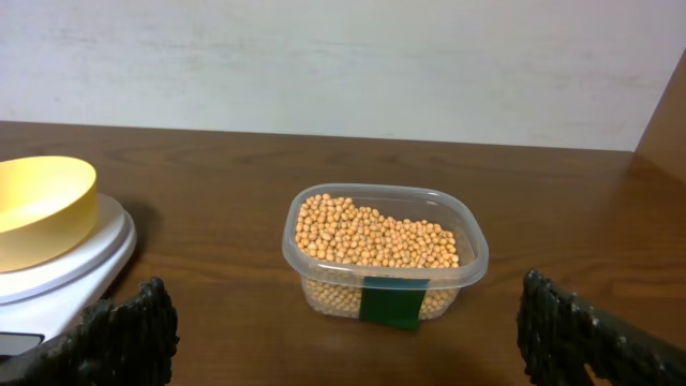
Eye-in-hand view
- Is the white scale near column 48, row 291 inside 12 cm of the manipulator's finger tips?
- No.
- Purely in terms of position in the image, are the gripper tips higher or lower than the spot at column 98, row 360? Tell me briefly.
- The gripper tips are higher in the image.
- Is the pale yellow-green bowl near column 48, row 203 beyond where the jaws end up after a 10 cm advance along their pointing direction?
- Yes.
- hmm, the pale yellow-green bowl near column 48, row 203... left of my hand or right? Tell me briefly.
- Left.
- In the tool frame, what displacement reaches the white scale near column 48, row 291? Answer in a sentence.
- Measured from the fingertips in the gripper frame, the white scale near column 48, row 291 lies 22.6 cm left, 11.0 cm down and 13.7 cm forward.
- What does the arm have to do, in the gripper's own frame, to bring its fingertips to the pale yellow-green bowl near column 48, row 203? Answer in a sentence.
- The gripper should go 27.5 cm left, 7.4 cm down and 21.6 cm forward.
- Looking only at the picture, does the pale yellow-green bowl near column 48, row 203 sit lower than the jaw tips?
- No.
